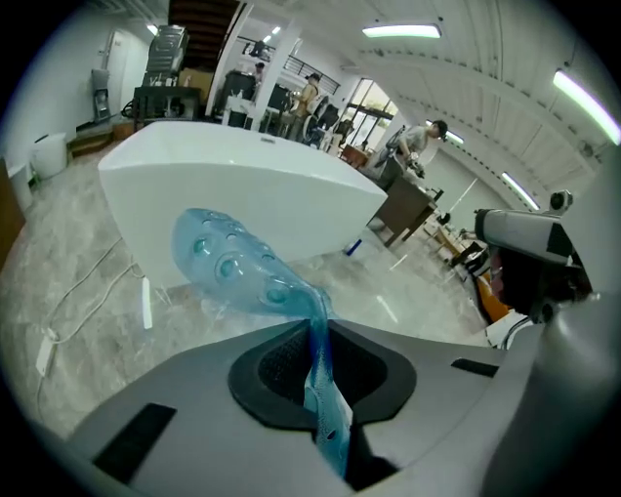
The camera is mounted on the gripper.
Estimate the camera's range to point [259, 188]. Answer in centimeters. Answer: 46.8cm
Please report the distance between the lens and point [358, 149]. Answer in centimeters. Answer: 375.2cm
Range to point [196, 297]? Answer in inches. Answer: 22.9in
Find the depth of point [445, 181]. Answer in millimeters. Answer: 3692mm
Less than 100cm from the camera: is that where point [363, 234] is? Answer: No
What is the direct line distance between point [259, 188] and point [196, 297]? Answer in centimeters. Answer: 57.3cm
